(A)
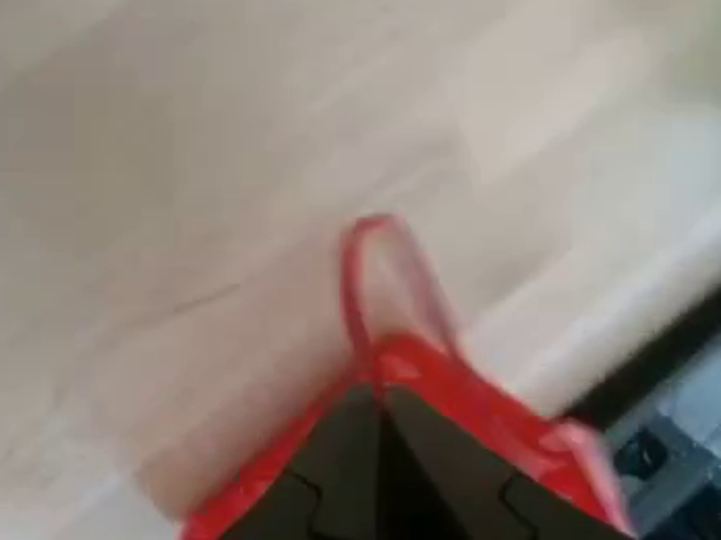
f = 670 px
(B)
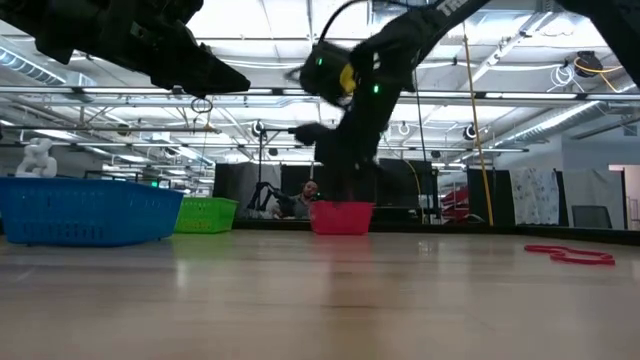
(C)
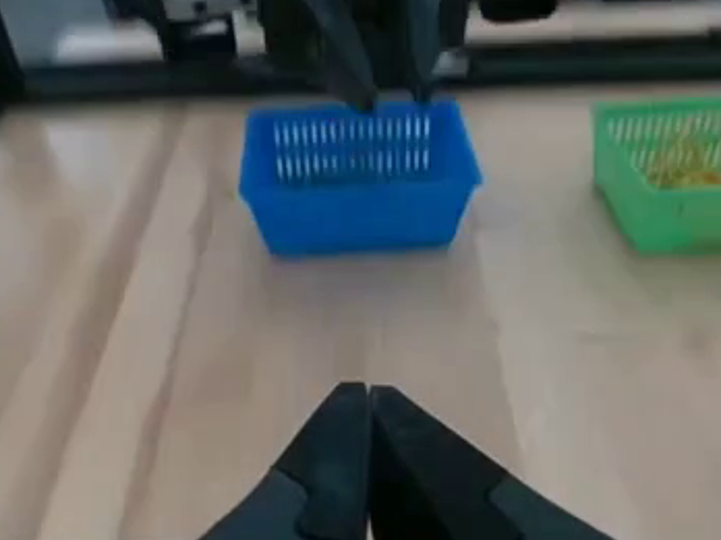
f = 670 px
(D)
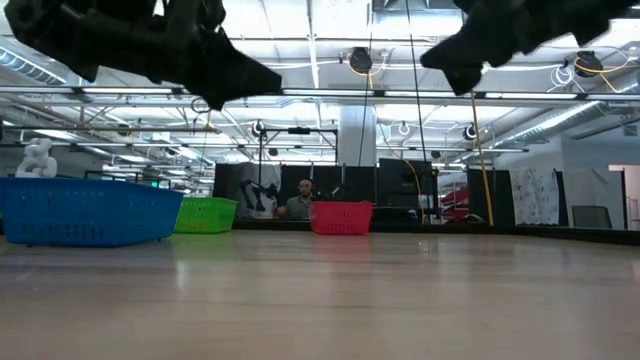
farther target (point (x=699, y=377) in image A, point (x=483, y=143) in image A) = point (x=699, y=377) in image A
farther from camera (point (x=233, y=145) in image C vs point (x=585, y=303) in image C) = point (x=233, y=145) in image C
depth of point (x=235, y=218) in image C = 0.492 m
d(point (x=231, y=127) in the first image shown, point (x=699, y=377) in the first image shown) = 0.319 m
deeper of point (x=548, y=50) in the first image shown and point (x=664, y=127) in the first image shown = point (x=664, y=127) in the first image shown
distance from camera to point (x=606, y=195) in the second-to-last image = 0.501 m
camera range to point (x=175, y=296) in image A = 0.134 m
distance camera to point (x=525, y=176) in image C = 0.525 m
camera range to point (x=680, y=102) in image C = 0.492 m
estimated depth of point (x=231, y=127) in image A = 0.118 m
